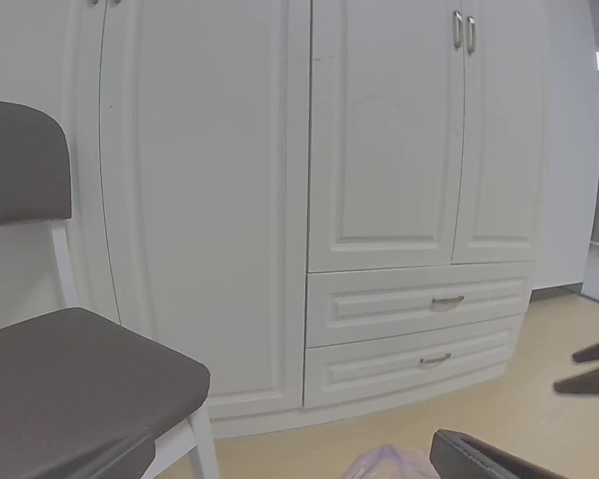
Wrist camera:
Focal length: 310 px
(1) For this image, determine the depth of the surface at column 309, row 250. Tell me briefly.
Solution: Close to 64.1 cm.
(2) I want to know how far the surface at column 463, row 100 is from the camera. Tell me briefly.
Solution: About 68.5 cm from the camera.
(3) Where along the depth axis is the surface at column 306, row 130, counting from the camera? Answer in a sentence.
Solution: I'd estimate 59.8 cm.
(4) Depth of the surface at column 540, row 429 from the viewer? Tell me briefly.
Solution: 64.3 cm or so.
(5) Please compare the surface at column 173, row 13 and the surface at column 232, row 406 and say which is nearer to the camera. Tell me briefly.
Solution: Looks like the surface at column 173, row 13.
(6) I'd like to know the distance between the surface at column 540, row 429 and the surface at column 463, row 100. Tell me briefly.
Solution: Looks like 94.3 cm.
